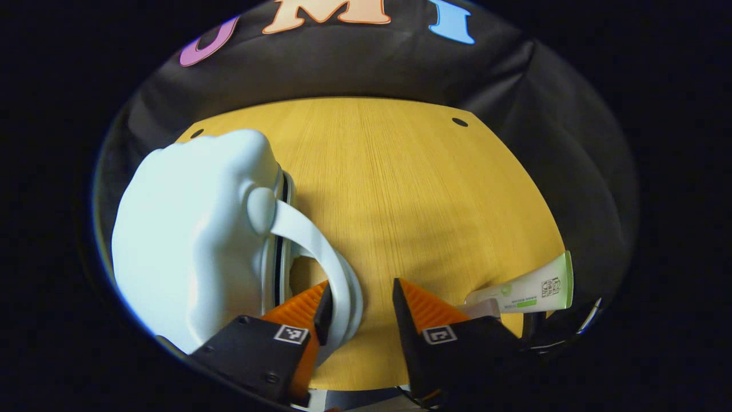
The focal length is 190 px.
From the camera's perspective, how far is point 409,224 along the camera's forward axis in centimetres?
23.9

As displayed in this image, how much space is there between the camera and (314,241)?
0.134m

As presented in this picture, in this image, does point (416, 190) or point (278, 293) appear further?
point (416, 190)

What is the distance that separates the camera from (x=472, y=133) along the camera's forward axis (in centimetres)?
40.2

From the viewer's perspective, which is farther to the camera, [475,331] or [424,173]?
[424,173]

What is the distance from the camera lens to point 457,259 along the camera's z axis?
0.701 feet

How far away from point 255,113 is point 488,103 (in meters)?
0.793

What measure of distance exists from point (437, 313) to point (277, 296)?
4.92 inches

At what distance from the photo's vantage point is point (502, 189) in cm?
29.3

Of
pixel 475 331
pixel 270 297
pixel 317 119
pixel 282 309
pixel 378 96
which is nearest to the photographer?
pixel 475 331

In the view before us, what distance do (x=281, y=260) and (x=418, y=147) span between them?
321 mm

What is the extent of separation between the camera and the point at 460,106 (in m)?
0.489

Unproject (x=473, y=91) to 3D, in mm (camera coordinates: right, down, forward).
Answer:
(372, -464, 419)

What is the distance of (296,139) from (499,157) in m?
0.483

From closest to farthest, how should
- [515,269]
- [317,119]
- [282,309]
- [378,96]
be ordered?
[282,309], [515,269], [317,119], [378,96]

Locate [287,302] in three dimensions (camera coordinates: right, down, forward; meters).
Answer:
(-0.053, 0.072, 0.102)

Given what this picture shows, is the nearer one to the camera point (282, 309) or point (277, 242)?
point (282, 309)

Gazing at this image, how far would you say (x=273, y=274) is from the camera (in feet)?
0.435

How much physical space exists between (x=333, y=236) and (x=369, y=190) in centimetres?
9.5

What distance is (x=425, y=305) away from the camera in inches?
4.01

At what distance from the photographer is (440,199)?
26.5cm

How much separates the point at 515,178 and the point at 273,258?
49.1cm

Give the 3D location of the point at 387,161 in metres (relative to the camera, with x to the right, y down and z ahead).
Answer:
(0.038, -0.095, 0.304)
